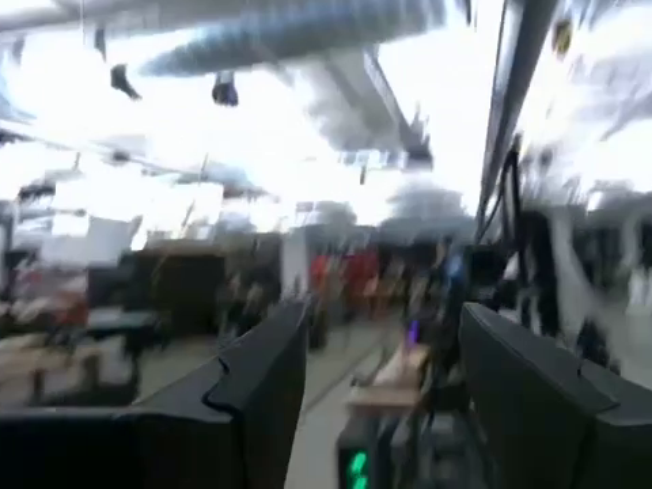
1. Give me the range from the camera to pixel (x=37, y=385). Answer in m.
3.32 meters
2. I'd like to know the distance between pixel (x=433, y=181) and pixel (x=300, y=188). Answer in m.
1.51 meters
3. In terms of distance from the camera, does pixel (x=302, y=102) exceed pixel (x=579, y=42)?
yes
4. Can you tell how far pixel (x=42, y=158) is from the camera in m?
4.52 meters
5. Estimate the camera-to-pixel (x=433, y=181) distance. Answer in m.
4.75 meters
